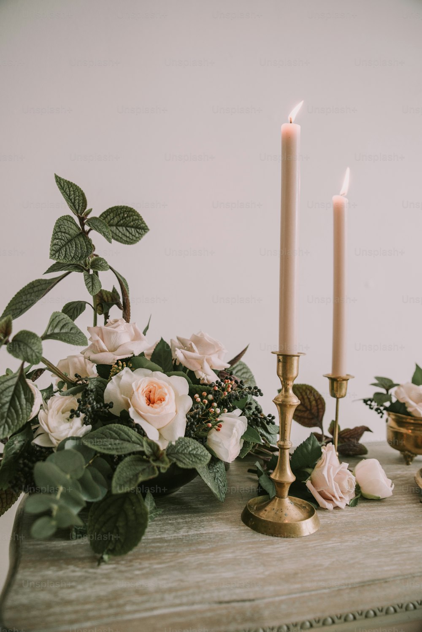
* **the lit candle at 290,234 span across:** 1.9 cm
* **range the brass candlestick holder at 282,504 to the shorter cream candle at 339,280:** 31.5 cm
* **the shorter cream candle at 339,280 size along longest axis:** 28.8 cm
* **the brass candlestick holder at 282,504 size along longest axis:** 20.8 cm
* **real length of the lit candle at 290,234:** 27.4 cm
